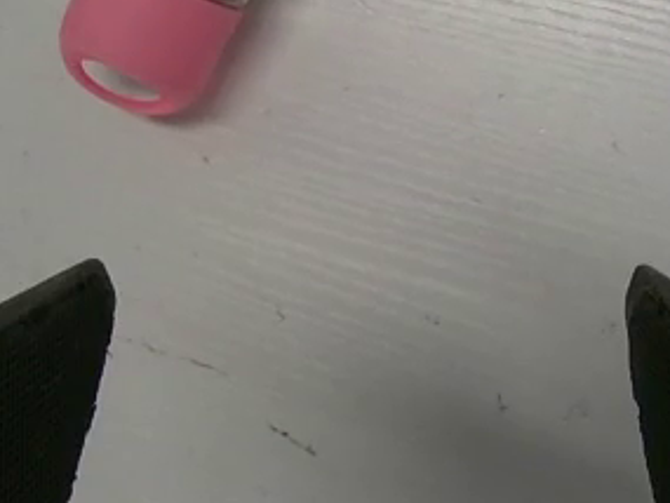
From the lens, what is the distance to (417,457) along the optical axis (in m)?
0.276

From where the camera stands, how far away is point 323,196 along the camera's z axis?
271mm

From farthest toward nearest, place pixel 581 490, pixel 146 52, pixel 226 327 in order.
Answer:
pixel 226 327, pixel 581 490, pixel 146 52

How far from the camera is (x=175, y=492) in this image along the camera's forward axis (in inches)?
11.80

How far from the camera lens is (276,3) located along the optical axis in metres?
0.266

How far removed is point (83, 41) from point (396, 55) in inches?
3.33

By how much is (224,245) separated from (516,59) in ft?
0.337

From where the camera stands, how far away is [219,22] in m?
0.241

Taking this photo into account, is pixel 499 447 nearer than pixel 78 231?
Yes

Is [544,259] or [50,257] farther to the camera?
[50,257]

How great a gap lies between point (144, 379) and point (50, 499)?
0.551ft

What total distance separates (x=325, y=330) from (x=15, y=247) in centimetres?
10.5

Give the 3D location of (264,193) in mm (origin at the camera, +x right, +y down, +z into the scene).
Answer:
(-21, -18, 276)

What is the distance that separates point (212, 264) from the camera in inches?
11.18

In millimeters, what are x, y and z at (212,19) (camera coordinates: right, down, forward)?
(-32, -61, 239)

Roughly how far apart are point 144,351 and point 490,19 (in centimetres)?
14.6

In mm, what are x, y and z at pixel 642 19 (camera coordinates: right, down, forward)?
(83, -62, 238)

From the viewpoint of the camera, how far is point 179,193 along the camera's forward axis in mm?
283

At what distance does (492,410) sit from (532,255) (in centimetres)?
4.7

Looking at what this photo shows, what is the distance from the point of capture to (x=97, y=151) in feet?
0.948

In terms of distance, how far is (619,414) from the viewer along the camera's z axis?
10.12 inches

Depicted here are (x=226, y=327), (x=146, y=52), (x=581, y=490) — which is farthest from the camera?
(x=226, y=327)

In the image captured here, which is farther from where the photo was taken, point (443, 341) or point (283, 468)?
point (283, 468)
